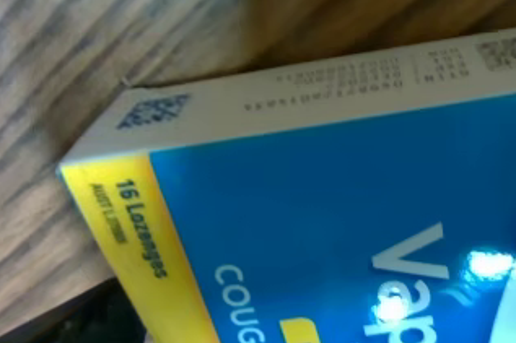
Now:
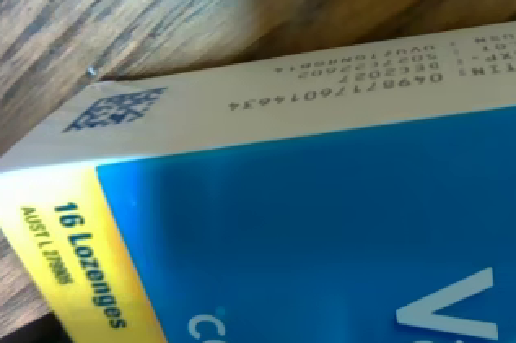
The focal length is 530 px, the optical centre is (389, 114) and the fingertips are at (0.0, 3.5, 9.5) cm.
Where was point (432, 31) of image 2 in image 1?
[398, 45]
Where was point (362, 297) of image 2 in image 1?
[342, 244]
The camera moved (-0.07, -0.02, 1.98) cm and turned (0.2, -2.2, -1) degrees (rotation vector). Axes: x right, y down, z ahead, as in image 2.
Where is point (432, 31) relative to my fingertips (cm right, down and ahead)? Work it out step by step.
Same point in image 1: (398, 45)
Lens distortion: small
With the camera's turn undone = (398, 45) rotated by (-0.2, 2.2, 1) degrees = (420, 47)
Disparity in y = 47 - 31 = 16 px
Pixels from centre = 47 - 114 = -67 px
Depth = (focal length · move down - pixels from centre · move ahead) / disparity = (530 · (-0.02) - (-67) · 1.98) / 16 = (-10.6 - (-132.66)) / 16 = 122.06 / 16 = 7.6 cm
Right of the camera = (x - centre x) · depth / focal length = (432 - 389) · 7.6 / 530 = 0.6 cm
Down from the camera = (y - centre y) · depth / focal length = (31 - 114) · 7.6 / 530 = -1.2 cm
From the fingertips = (right, down, depth) - fingertips = (0.6, -1.2, 7.6) - (0.0, 3.5, 9.5) = (0.6, -4.7, -1.9) cm
Is that point where the fingertips would close? no
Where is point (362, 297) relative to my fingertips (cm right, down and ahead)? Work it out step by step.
Same point in image 1: (342, 244)
Lens distortion: small
With the camera's turn undone = (342, 244) rotated by (-0.2, 2.2, 1) degrees = (360, 245)
Disparity in y = 245 - 297 = -52 px
Pixels from centre = 245 - 114 = 131 px
Depth = (focal length · move down - pixels from centre · move ahead) / disparity = (530 · (-0.02) - 131 · 1.98) / (-52) = (-10.6 - 259.38) / (-52) = -269.98 / (-52) = 5.2 cm
Right of the camera = (x - centre x) · depth / focal length = (362 - 389) · 5.2 / 530 = -0.3 cm
Down from the camera = (y - centre y) · depth / focal length = (297 - 114) · 5.2 / 530 = 1.8 cm
From the fingertips = (right, down, depth) - fingertips = (-0.3, 1.8, 5.2) - (0.0, 3.5, 9.5) = (-0.3, -1.7, -4.3) cm
Is that point where the fingertips would close? no
